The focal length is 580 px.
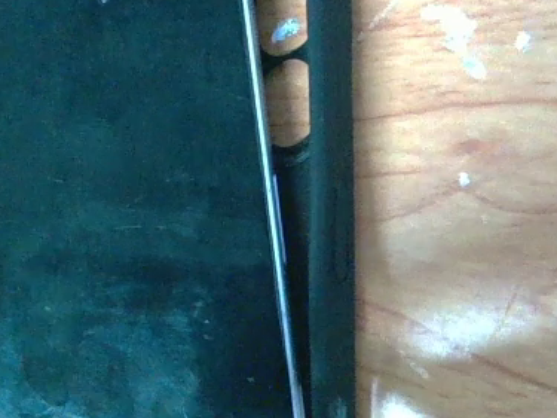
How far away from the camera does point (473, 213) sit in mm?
98

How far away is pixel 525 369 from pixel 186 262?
0.194 feet

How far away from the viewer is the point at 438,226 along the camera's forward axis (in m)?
0.101

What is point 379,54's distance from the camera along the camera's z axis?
10.6 cm

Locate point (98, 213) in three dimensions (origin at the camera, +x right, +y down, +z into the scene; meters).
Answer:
(-0.034, 0.001, 0.109)

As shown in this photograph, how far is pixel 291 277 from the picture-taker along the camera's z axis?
98mm

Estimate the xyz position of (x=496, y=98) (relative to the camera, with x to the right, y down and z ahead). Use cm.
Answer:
(3.4, -1.7, 9.4)

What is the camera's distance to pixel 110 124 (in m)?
0.106

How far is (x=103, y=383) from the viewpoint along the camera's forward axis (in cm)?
11.1

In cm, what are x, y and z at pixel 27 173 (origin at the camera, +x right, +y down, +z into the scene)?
(-5.0, -0.7, 11.2)

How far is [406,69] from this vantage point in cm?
10.3

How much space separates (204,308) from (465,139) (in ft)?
0.172

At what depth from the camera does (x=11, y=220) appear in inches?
4.51

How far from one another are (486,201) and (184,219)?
5.1 centimetres

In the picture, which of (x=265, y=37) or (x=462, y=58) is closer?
(x=462, y=58)

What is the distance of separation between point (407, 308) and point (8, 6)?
94 mm

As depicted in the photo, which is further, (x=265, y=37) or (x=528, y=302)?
(x=265, y=37)

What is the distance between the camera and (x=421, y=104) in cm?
10.2

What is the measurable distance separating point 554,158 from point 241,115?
0.160 feet

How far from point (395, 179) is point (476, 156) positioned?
1.4 cm
